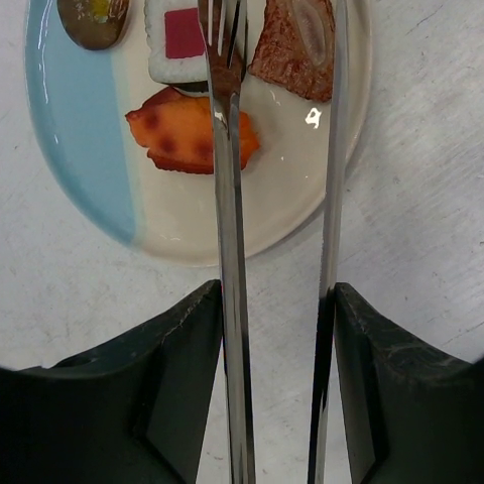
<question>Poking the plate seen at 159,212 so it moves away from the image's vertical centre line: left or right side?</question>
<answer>right</answer>
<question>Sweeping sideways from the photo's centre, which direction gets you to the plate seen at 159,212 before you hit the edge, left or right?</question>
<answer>left</answer>
